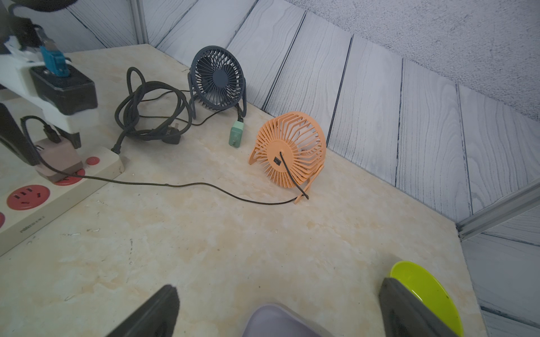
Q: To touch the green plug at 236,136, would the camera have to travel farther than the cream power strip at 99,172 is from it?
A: yes
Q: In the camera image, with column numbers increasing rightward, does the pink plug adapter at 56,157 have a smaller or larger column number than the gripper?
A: smaller
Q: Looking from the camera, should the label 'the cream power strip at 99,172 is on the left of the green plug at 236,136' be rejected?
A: no
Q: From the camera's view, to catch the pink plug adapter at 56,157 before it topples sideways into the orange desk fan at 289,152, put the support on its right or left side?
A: right
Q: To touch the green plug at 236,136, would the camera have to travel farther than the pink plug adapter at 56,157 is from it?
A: yes
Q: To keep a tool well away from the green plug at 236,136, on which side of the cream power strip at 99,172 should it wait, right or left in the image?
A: left
